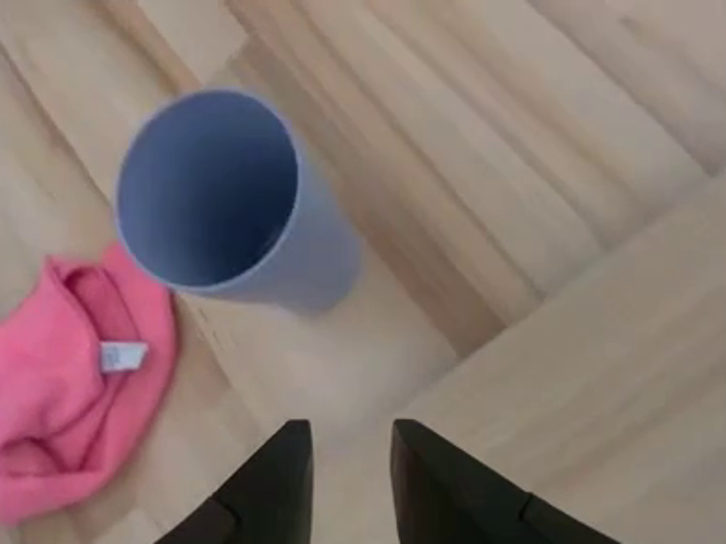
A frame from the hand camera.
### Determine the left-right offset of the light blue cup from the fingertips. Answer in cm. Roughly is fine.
5cm left

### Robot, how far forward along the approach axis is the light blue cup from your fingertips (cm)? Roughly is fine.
21cm

